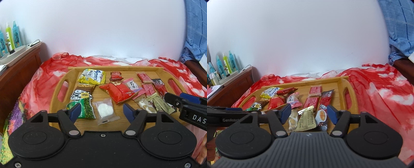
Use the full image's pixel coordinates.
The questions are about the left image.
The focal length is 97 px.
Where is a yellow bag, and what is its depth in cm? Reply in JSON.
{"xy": [92, 77], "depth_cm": 28.7}
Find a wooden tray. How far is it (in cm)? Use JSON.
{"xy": [55, 93], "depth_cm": 21.6}
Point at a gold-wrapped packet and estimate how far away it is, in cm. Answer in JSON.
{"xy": [161, 105], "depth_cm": 19.3}
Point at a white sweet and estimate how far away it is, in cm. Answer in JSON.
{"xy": [105, 110], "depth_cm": 19.4}
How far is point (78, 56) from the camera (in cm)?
47.7
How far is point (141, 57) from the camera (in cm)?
57.5
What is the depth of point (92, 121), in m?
0.192
